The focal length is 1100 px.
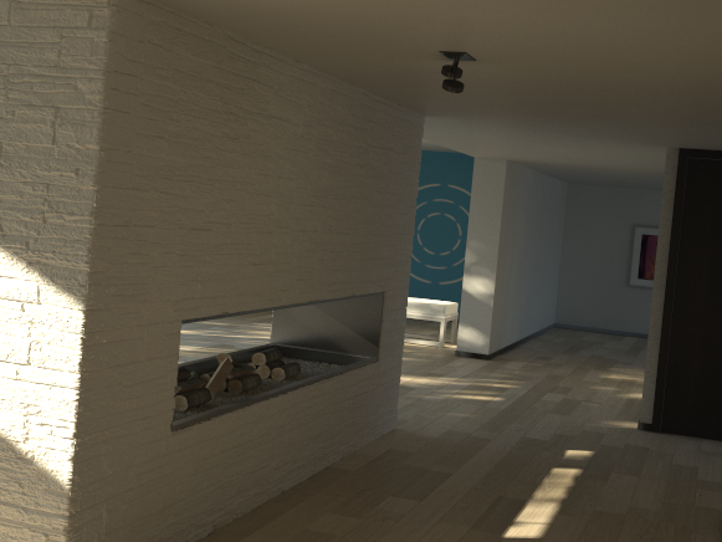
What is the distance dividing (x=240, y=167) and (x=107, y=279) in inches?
40.0

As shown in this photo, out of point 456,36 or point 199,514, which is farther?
point 199,514

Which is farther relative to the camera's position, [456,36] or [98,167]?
[456,36]

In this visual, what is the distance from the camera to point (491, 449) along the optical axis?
21.6 ft

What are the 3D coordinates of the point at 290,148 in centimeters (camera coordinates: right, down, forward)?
(-31, -53, 477)

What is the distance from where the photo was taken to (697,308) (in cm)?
761

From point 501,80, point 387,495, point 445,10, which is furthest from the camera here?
point 387,495

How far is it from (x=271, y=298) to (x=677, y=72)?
1.89m

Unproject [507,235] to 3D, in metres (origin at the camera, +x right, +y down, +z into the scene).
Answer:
(1.47, -0.36, 11.12)

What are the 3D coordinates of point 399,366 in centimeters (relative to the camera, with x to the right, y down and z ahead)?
(24, 59, 688)

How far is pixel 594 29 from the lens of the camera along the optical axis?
341cm

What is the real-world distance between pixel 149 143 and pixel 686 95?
2.43 m

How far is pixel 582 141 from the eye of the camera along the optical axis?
25.3ft

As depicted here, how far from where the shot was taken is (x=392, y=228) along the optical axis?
20.9ft

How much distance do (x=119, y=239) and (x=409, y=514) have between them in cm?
216

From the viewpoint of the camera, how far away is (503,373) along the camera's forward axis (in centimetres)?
996

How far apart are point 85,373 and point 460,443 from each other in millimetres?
3682

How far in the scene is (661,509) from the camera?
5557 millimetres

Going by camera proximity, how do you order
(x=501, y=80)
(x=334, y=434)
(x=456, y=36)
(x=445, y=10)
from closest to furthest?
(x=445, y=10) < (x=456, y=36) < (x=501, y=80) < (x=334, y=434)

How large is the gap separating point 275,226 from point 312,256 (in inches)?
21.0

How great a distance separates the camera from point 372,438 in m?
6.45

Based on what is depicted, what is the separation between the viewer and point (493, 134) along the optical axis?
7826mm

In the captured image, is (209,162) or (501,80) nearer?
(209,162)
